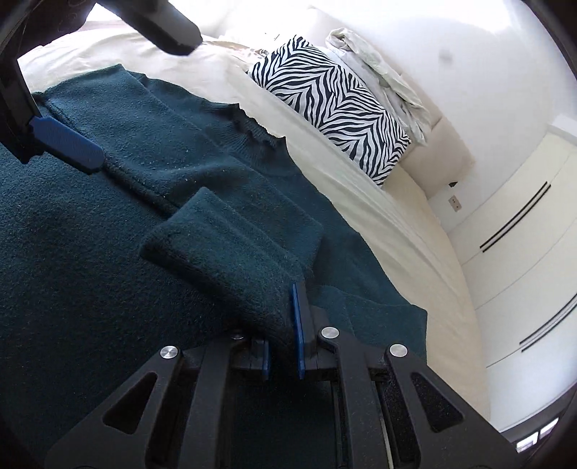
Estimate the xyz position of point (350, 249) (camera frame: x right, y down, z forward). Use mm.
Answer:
(86, 25, 266)

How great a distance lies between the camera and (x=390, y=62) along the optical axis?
3.655 ft

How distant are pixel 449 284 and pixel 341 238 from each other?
0.519 metres

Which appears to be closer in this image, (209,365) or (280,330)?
(209,365)

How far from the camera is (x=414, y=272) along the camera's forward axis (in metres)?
0.379

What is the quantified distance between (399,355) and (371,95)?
0.778 m

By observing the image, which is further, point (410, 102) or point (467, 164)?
point (467, 164)

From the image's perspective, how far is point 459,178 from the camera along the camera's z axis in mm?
1434

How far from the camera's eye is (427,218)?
2.831 feet

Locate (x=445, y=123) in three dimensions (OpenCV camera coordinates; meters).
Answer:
(1.259, -0.815, 1.218)

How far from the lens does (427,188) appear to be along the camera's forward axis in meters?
1.552

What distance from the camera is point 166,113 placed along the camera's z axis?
0.206 m

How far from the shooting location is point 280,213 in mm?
223

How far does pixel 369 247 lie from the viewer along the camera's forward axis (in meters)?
0.293

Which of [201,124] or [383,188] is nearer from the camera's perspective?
[201,124]

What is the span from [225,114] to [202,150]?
0.300 ft

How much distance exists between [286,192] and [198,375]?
0.741 feet
